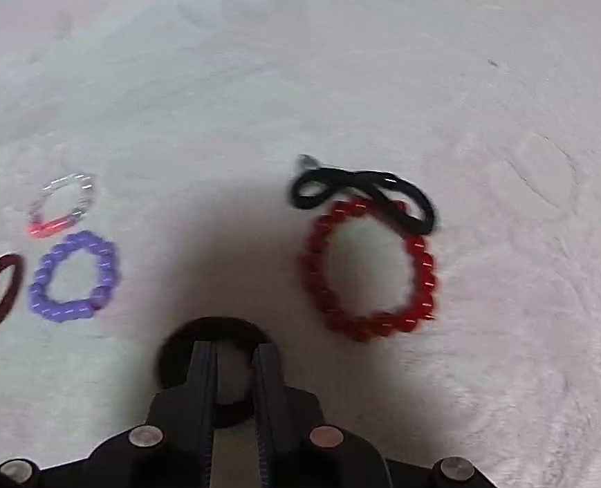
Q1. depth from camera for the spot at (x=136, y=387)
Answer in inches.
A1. Its depth is about 6.4 in.

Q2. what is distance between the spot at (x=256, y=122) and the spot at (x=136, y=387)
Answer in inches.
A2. I'd say 6.0 in.

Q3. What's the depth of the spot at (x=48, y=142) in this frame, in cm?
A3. It's roughly 28.1 cm from the lens.

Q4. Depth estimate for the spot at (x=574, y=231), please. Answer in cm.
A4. Roughly 16.1 cm.

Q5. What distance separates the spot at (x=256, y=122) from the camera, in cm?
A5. Close to 23.1 cm.

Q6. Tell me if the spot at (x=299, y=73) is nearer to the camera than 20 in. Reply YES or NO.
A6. YES

